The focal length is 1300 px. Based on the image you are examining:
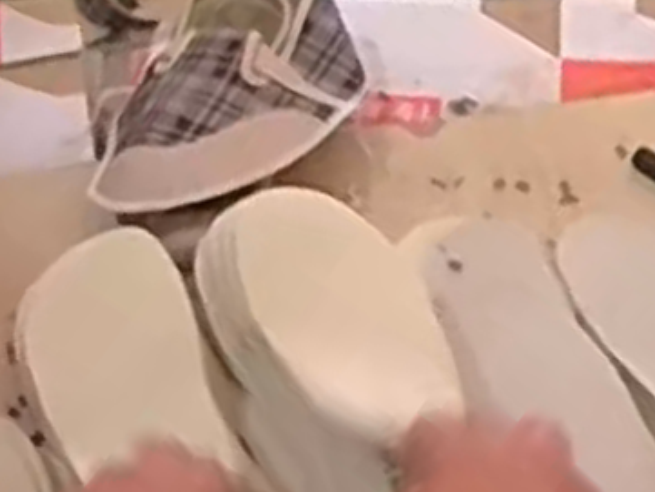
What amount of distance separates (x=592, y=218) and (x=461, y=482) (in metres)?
0.36

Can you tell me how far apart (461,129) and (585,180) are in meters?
0.09

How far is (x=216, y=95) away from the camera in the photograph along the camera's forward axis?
782mm

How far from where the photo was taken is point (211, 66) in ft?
2.63

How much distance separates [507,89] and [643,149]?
0.12 m

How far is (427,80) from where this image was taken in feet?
3.03

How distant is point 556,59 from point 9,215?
390 millimetres

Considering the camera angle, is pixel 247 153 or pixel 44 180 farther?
pixel 44 180

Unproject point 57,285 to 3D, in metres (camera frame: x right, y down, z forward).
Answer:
(-0.152, 0.022, 0.721)

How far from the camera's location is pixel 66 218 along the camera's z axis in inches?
31.39

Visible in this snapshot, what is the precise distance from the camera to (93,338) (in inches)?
26.79

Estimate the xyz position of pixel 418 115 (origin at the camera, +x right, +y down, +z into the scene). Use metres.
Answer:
(0.059, -0.086, 0.882)

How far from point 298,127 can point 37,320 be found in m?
0.19

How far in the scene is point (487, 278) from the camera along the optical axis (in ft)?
2.45

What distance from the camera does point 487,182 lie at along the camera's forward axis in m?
0.81

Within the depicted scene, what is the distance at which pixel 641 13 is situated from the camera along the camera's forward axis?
0.96 metres

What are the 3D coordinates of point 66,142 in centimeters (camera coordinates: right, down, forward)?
(-18.4, -7.2, 90.5)

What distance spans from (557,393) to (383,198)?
0.18 meters

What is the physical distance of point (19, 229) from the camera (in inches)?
31.63
